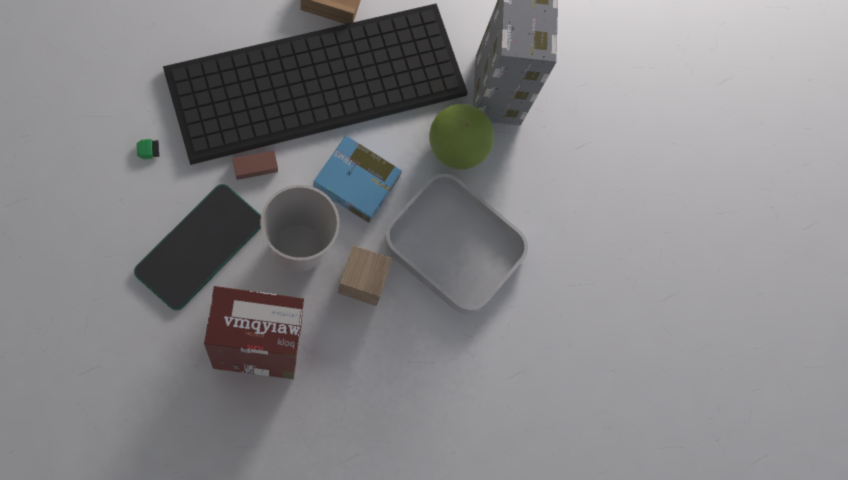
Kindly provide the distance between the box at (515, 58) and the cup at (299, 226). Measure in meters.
0.33
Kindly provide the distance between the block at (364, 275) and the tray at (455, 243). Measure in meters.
0.14
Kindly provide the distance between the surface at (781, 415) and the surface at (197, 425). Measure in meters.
0.70
